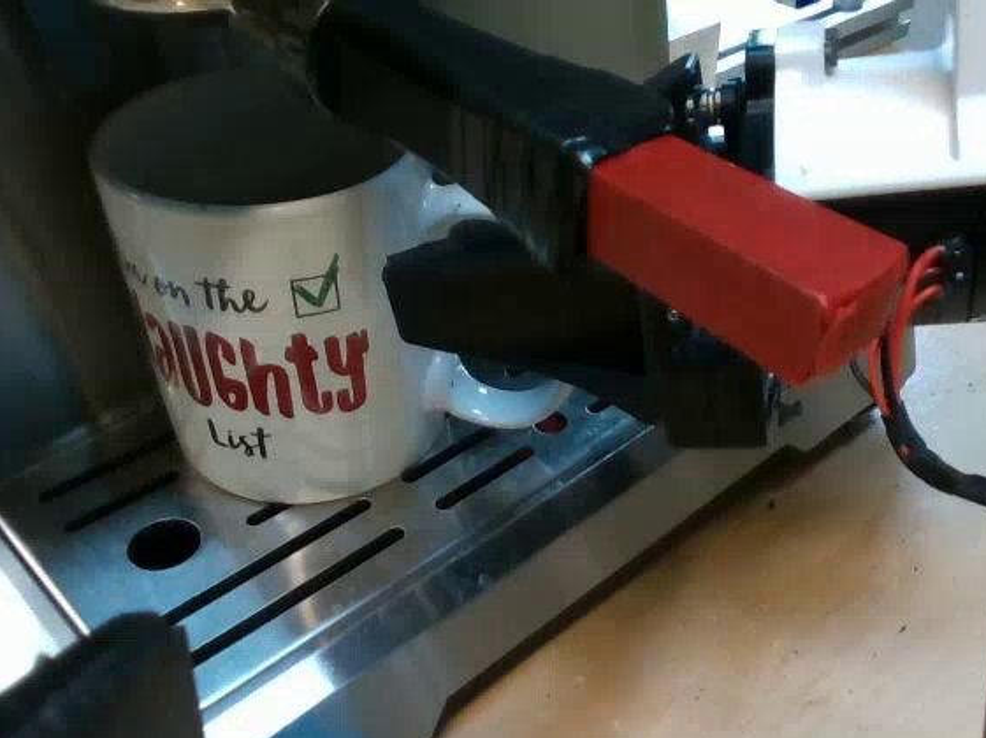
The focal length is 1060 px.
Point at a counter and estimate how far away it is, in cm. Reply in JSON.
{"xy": [788, 580], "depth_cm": 35.8}
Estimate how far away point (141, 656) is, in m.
0.108
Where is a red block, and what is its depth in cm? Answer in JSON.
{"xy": [735, 246], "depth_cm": 14.8}
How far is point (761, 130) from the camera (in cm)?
23.2
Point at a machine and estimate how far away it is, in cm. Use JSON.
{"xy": [41, 229], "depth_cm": 28.2}
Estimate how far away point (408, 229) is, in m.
0.266
